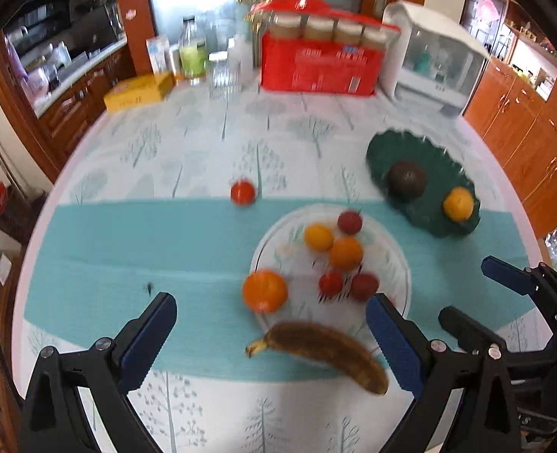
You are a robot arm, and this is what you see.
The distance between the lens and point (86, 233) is 28 cm.
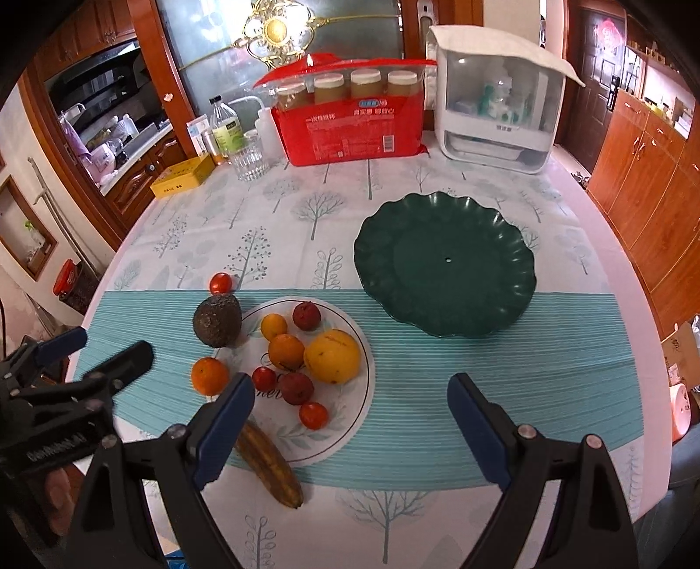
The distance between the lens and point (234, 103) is 49 cm.
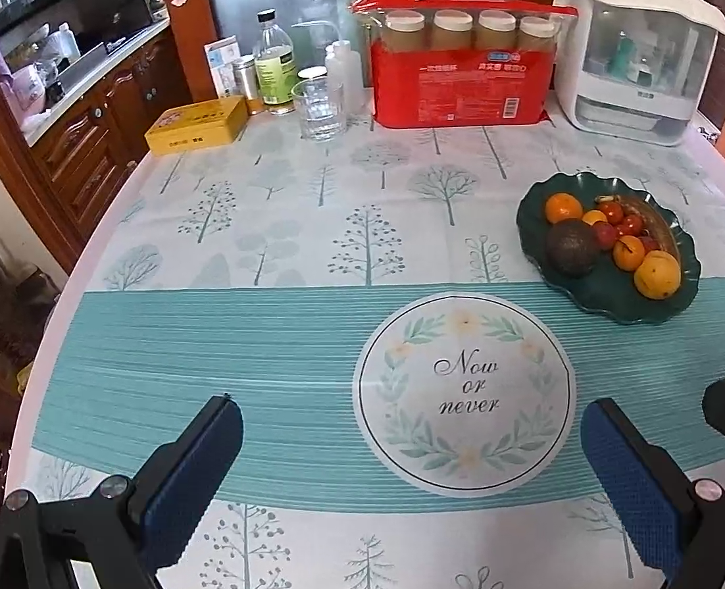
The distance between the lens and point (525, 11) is 45 cm.
